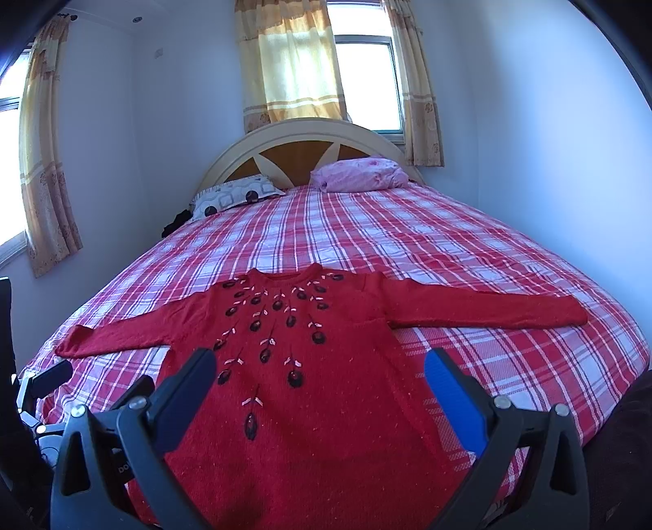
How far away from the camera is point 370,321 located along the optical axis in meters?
0.352

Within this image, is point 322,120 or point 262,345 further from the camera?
point 322,120

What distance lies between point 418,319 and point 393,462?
8.64 inches

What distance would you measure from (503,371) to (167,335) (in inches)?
21.46

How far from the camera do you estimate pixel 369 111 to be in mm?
1664

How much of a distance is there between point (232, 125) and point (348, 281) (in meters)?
1.844

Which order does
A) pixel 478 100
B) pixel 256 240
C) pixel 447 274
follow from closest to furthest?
pixel 447 274 < pixel 256 240 < pixel 478 100

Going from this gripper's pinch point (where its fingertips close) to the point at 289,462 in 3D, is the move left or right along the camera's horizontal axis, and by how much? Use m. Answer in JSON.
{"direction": "left", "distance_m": 0.029}

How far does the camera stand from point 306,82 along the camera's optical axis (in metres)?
1.485

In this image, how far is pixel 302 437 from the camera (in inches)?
8.57

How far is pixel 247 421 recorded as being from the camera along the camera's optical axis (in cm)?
23.8

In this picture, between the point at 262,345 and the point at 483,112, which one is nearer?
the point at 262,345

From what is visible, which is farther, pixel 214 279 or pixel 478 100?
pixel 478 100

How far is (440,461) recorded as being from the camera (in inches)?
6.59

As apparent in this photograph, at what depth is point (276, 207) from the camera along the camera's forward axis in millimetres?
1266

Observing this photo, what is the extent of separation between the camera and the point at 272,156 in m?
1.735

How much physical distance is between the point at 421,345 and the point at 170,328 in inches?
17.40

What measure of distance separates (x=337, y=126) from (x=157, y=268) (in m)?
1.569

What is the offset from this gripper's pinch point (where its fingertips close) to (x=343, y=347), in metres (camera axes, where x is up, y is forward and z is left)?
(-0.055, 0.194, -0.032)

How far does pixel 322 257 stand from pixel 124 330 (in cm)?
51.3

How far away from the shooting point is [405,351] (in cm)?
30.6

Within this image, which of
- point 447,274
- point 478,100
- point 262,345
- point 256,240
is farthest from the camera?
point 478,100

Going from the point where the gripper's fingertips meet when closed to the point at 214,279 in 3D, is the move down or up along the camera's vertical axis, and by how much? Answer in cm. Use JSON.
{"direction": "up", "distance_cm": 3.5}

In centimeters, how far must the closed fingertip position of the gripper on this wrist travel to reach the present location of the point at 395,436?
15.7

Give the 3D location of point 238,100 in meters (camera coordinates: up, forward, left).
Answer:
(1.423, 1.548, 0.631)

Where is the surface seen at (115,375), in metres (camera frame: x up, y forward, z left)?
(-0.172, 0.310, 0.360)

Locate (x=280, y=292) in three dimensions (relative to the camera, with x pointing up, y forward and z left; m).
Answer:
(-0.027, 0.498, 0.075)
